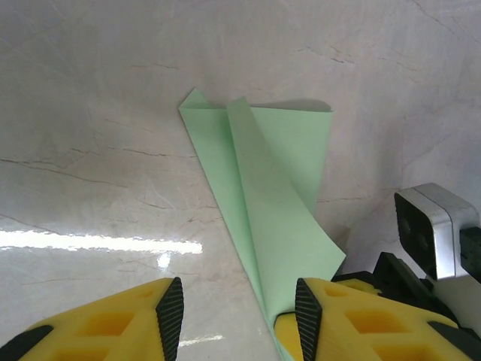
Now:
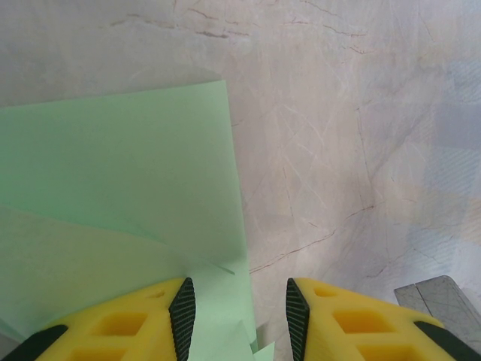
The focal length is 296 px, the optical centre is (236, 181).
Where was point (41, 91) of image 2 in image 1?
[265, 77]
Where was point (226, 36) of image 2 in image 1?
[343, 62]
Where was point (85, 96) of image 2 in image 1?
[279, 82]
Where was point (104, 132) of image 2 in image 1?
[280, 100]
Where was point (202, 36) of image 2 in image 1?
[332, 60]
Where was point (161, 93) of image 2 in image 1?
[307, 86]
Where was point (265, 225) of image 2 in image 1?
[333, 175]
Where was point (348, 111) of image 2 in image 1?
[398, 118]
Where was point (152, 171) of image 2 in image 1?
[292, 125]
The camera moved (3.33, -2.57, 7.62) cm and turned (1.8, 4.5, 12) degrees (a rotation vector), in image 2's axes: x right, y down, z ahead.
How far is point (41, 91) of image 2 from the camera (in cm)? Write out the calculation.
In image 1: (265, 77)
Lens distortion: small
Corrected for the turn = (265, 77) rotated by (-1.8, -4.5, -12) degrees = (221, 86)
Shift in x = 221 - 41 = 180 px
Pixels from centre = 221 - 236 = -15 px
Depth = (focal length * move right - pixels from centre * move ahead) / shift = (296 * 3.33 - (-15) * 7.62) / 180 = (985.68 - (-114.3)) / 180 = 1099.98 / 180 = 6.1 cm
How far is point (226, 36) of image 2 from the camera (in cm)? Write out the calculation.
In image 1: (343, 62)
Lens distortion: small
Corrected for the turn = (343, 62) rotated by (-1.8, -4.5, -12) degrees = (291, 59)
Shift in x = 291 - 226 = 65 px
Pixels from centre = 291 - 236 = 55 px
Depth = (focal length * move right - pixels from centre * move ahead) / shift = (296 * 3.33 - 55 * 7.62) / 65 = (985.68 - 419.1) / 65 = 566.58 / 65 = 8.7 cm
